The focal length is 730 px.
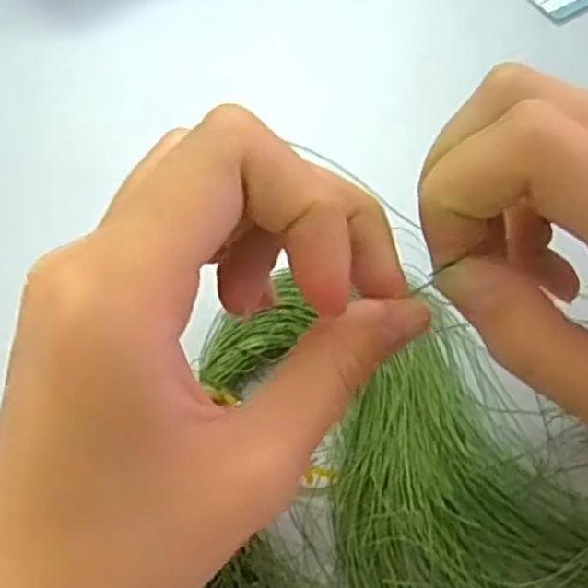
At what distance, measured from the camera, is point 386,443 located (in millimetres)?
212

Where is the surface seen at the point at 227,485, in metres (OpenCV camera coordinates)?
(-0.012, 0.037, 0.143)

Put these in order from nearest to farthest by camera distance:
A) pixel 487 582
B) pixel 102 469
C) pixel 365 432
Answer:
1. pixel 102 469
2. pixel 487 582
3. pixel 365 432

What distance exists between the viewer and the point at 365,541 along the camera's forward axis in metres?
0.198

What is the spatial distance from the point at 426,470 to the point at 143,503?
0.320 feet

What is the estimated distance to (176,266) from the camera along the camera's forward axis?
133mm

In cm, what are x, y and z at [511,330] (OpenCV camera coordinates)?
(4.9, 0.8, 15.7)

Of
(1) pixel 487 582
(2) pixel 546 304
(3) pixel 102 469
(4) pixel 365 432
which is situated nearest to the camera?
(3) pixel 102 469

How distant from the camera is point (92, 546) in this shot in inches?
5.31

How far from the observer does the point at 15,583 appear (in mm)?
137

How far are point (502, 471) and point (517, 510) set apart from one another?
12 mm

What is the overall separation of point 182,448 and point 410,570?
89mm

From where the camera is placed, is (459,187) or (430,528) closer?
(459,187)

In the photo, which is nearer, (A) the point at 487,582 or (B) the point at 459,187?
(B) the point at 459,187

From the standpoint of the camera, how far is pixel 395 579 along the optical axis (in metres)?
0.193

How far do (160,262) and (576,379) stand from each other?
0.093 m

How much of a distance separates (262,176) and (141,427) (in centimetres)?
5.1

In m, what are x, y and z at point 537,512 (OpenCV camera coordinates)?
(0.069, 0.062, 0.196)

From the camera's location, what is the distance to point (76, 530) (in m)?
0.135

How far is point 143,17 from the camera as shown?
32.9cm

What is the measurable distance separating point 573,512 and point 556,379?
0.059 m

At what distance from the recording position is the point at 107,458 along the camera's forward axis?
5.25 inches
